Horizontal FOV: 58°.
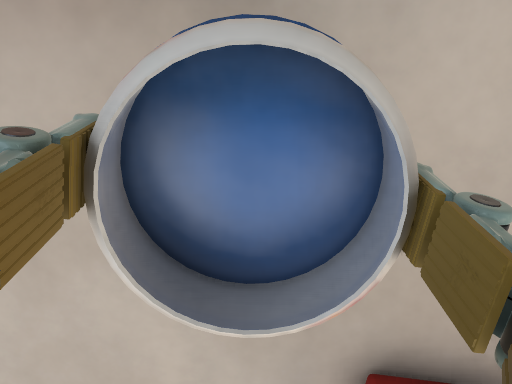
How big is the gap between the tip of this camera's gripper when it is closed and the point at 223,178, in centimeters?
2.5

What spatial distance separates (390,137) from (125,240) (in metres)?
0.127

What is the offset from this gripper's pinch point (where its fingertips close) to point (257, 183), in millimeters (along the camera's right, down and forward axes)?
(2, 0, 22)

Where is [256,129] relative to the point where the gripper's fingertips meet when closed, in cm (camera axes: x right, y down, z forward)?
(0.2, -2.5, 1.3)

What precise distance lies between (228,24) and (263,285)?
0.133 meters

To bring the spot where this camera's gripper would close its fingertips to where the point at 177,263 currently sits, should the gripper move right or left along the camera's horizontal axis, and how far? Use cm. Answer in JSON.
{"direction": "left", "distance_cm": 3.8}

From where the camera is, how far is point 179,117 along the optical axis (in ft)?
0.692

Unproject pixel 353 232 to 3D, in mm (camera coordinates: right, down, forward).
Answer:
(49, 20, 231)

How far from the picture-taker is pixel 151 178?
0.221m

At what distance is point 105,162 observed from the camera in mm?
198

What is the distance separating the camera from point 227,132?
8.40 inches

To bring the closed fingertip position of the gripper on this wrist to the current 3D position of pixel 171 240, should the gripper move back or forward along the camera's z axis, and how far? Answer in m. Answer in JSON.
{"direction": "forward", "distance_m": 0.033}

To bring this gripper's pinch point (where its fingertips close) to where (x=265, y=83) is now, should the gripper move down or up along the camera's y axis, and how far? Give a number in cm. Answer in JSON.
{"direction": "up", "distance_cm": 4.4}

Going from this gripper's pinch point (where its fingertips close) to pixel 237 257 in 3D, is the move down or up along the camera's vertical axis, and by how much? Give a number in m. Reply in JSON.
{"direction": "down", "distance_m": 0.037}

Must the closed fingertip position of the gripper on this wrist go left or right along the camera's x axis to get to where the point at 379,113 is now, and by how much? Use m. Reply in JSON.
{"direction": "right", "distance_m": 0.056}

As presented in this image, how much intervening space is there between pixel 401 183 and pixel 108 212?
0.417 feet

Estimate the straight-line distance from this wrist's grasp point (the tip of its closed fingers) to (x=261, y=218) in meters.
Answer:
0.034

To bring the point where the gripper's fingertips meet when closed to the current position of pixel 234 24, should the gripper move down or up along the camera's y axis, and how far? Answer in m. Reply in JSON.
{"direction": "up", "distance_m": 0.055}

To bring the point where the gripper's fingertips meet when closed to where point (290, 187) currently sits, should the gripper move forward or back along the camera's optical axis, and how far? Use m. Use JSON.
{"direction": "forward", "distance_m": 0.023}

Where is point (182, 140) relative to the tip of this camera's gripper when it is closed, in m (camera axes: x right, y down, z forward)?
(-0.032, -0.020, 0.015)
